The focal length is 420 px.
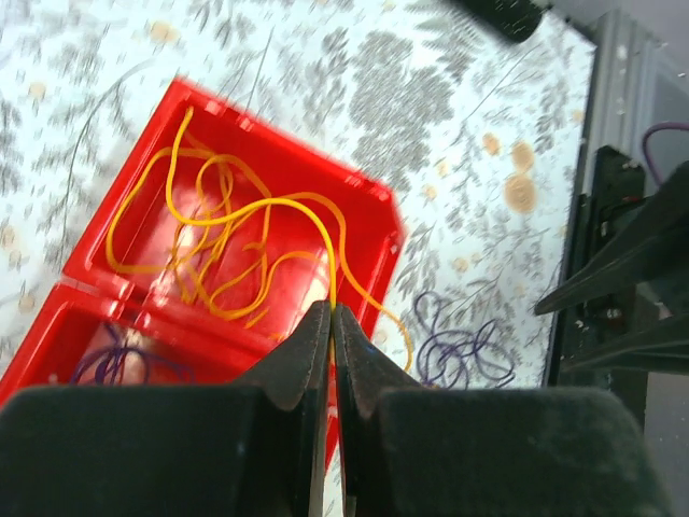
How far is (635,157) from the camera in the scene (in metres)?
0.49

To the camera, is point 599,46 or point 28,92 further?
point 599,46

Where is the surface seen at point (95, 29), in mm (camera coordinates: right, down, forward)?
(-167, -161, 289)

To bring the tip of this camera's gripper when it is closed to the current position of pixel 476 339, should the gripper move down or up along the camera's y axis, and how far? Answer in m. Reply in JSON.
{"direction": "down", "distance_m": 0.048}

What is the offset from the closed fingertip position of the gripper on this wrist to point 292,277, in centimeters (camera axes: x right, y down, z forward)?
(-3.0, -0.7, 15.9)

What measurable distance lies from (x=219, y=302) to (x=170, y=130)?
11.5 cm

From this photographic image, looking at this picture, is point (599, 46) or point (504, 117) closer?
point (504, 117)

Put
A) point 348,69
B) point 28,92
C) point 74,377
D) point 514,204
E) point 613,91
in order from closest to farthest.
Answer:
point 74,377, point 28,92, point 348,69, point 514,204, point 613,91

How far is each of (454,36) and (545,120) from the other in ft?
0.42

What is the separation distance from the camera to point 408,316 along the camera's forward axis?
0.34 m

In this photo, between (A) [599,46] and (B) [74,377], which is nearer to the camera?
(B) [74,377]

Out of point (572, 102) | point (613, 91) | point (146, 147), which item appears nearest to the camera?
point (146, 147)

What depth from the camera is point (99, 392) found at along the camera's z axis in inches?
1.33

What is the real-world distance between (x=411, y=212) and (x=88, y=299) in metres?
0.25

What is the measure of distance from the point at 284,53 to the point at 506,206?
242mm

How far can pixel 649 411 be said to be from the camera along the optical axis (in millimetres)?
427

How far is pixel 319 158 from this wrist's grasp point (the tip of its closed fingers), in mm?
128

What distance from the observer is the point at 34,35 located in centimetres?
27.4

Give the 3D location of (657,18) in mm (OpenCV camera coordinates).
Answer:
(391, -296, 509)

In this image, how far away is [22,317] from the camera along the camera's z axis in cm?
24.7

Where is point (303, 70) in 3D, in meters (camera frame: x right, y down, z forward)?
(-0.027, -0.157, 0.344)

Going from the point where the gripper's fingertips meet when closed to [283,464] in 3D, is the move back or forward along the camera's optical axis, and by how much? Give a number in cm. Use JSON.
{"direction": "back", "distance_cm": 10.2}

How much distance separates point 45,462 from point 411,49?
1.401ft

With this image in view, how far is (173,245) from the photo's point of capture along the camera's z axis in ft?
0.93

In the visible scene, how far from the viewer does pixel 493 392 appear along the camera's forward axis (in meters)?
0.03

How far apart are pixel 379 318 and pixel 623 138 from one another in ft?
1.27

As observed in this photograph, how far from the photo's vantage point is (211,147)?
256 mm
